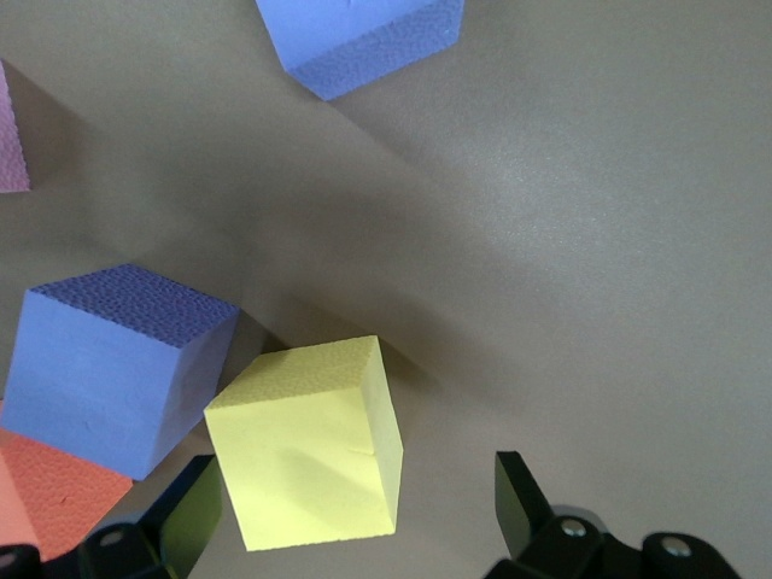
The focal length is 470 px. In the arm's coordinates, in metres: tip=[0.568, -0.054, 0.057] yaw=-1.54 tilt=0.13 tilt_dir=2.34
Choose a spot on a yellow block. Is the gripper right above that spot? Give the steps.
Yellow block: at (308, 460)
Going straight down, the gripper lands at: (360, 453)
Error right in the picture ~ -0.019 m
Error up in the picture ~ -0.003 m
Picture right, in the arm's axes = (cos(yaw), sin(yaw)) = (cos(-1.54), sin(-1.54)) = (0.031, -1.000)
Picture up, in the arm's axes = (-sin(yaw), cos(yaw)) = (1.000, 0.031)
Move = error right * picture right + error up * picture up = -0.019 * (0.031, -1.000) + (-0.003) * (1.000, 0.031) = (-0.004, 0.019) m
New position = tip + move = (0.568, -0.054) + (-0.004, 0.019) = (0.564, -0.035) m
Distance to move = sqrt((-0.004)**2 + 0.019**2) = 0.019 m
Lined up (within 0.02 m)? 0.019 < 0.02, so yes
